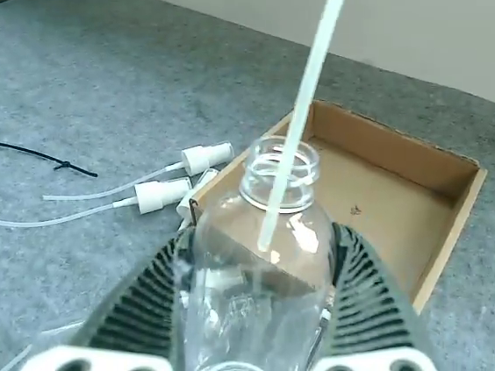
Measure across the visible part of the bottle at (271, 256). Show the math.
Physical size ≈ 4.0 cm
Edge pixels: (192, 249), (332, 262)
Size in pixels = √((332 - 192)² + (262 - 249)²) = 141 px
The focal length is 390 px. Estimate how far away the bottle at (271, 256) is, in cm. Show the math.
Distance from the camera = focal length × physical size / size in pixels = 390 × 4.0 / 141 = 11.1 cm
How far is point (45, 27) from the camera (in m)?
0.527
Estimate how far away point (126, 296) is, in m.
0.089
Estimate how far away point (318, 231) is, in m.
0.112
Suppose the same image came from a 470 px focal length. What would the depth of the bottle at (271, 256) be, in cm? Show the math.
Distance from the camera = focal length × physical size / size in pixels = 470 × 4.0 / 141 = 13.3 cm
